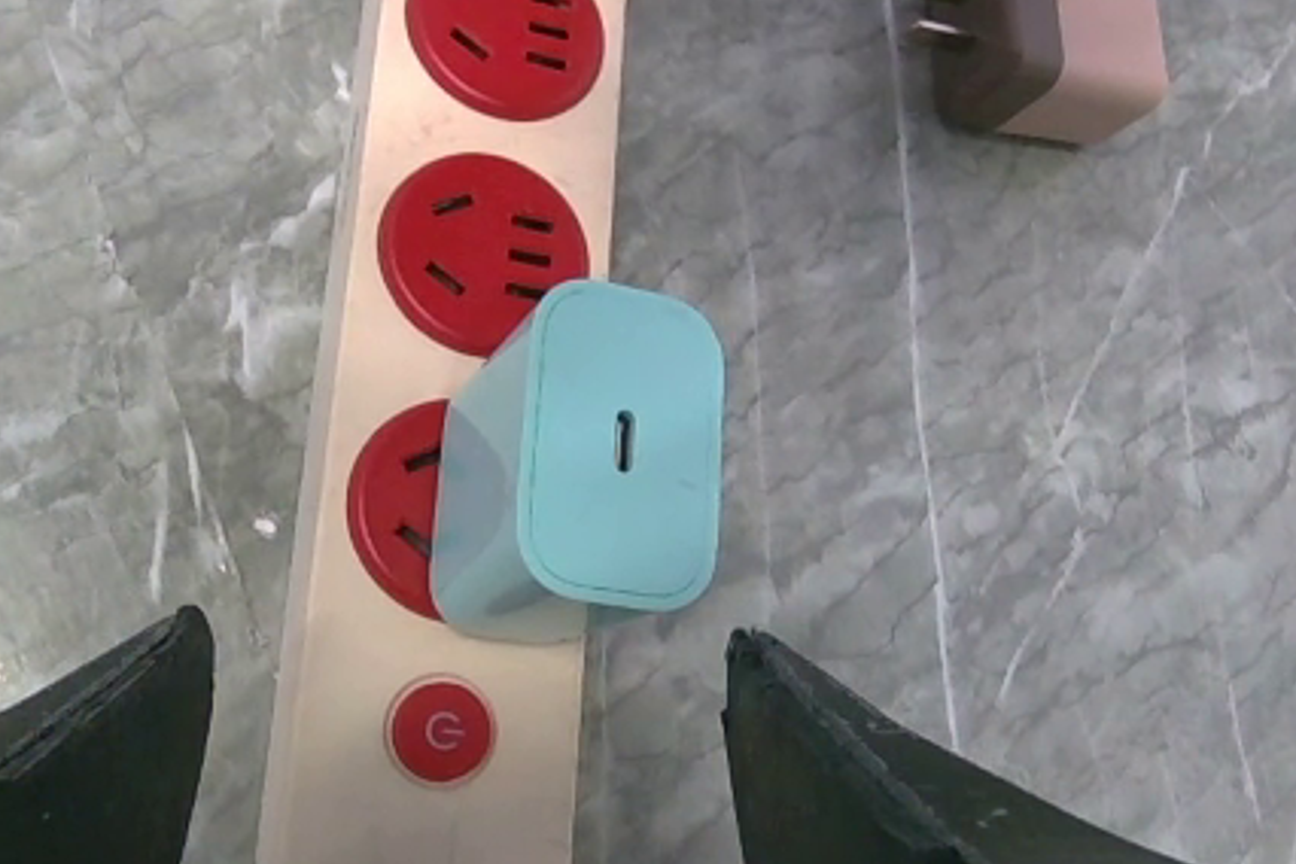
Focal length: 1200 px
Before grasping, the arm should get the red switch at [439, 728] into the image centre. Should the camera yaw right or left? Left.
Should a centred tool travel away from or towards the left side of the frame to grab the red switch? Towards.
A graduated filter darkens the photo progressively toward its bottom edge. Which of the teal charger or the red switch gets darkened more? The red switch.
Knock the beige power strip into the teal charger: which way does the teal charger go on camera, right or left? Right.
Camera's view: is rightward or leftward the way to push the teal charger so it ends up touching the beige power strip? Leftward.
